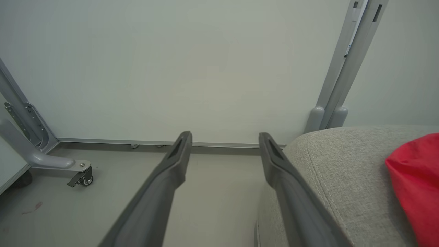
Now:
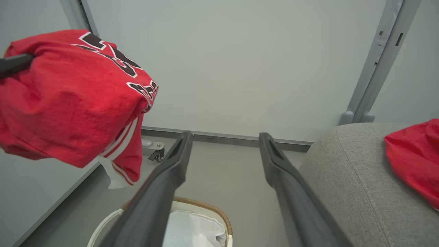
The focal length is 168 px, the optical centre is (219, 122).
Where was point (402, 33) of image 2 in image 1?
[380, 5]
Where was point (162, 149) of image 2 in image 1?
[88, 169]
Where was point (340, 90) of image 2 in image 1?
[308, 81]
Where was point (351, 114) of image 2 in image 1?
[321, 110]
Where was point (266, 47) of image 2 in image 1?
[210, 25]
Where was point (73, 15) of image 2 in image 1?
out of view
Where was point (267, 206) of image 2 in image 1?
[226, 237]
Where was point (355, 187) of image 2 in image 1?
out of view
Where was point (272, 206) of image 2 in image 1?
[232, 236]
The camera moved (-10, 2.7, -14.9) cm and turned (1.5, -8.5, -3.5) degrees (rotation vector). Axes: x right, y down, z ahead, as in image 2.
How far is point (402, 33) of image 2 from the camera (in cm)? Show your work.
Same point in image 1: (380, 5)
Lens distortion: too large to triangulate
Depth: about 44.4 cm
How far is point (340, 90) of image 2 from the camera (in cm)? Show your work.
Same point in image 1: (308, 81)
Lens distortion: small
Corrected for the turn = (308, 81) rotated by (-1.5, 8.5, 3.5) degrees = (345, 89)
Shift in x = 345 - 340 = 5 px, too small to triangulate
Depth: about 56.6 cm
